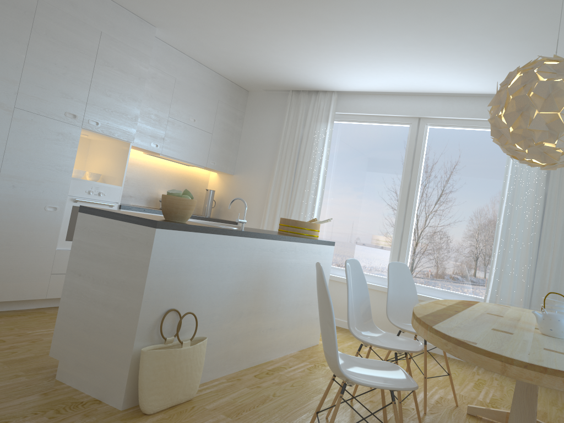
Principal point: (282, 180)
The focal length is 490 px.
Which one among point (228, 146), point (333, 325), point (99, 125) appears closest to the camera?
point (333, 325)

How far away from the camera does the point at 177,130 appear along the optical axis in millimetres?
5457

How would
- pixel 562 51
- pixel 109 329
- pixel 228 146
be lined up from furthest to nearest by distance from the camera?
1. pixel 228 146
2. pixel 562 51
3. pixel 109 329

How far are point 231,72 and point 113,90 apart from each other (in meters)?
1.77

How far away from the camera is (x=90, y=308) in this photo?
2618mm

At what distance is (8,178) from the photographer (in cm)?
364

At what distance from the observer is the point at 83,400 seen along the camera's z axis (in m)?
2.45

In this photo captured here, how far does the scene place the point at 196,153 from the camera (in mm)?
5791

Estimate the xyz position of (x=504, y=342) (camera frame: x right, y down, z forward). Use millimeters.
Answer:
(893, 650, 1954)

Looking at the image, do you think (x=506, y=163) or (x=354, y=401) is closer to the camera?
(x=354, y=401)

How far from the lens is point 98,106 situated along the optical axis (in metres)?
4.26

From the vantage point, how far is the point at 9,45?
11.6ft

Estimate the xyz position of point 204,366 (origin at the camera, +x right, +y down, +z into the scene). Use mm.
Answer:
(-473, 1135, 2977)

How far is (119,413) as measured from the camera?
7.80 ft

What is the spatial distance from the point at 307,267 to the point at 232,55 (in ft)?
8.07

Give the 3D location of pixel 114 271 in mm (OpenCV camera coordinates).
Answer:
(-883, 481, 2575)

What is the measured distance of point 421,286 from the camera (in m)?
5.21

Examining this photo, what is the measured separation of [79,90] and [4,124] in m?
0.70

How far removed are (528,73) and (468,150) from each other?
2.72 meters

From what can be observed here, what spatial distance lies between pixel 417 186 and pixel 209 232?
10.4 feet

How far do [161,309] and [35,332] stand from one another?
1.40 metres

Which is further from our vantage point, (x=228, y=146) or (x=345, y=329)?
(x=228, y=146)

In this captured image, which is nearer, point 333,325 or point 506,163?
point 333,325
